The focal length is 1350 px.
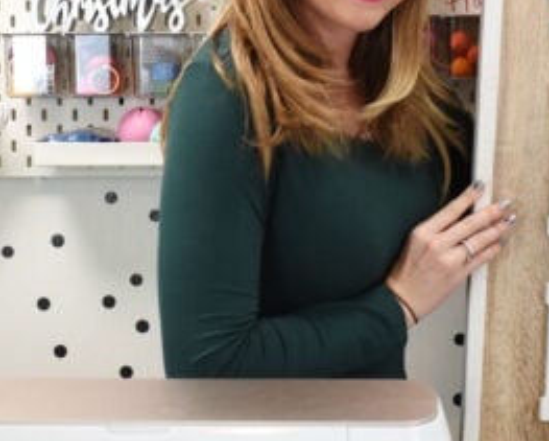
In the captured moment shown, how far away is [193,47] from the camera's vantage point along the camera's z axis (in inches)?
102

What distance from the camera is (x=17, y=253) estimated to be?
9.04ft

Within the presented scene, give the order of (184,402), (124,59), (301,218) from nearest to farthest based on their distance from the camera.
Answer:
(184,402)
(301,218)
(124,59)

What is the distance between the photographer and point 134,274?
108 inches

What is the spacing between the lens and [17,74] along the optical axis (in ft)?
8.59

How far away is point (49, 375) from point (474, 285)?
1030 mm

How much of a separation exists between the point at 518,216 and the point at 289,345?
1.44ft

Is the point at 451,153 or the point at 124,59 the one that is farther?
the point at 124,59

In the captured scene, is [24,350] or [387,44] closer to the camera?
[387,44]

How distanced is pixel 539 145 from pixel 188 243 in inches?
23.0

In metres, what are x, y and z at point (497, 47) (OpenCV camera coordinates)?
(0.34, -0.26, 2.04)

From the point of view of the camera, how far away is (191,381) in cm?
147

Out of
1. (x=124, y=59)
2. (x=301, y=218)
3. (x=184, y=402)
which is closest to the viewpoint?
(x=184, y=402)

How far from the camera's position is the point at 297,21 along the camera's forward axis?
1.99 meters

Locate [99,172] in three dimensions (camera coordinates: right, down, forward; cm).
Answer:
(-35, -10, 270)

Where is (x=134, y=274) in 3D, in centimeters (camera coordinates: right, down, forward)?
(-28, 11, 274)

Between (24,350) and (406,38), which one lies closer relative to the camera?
(406,38)

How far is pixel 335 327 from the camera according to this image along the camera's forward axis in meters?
1.93

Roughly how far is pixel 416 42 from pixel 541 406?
1.96 feet

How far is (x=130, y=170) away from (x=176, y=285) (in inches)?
34.0

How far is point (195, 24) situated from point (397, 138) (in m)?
0.76

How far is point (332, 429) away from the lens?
4.21 feet

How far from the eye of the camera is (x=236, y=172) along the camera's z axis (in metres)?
1.86
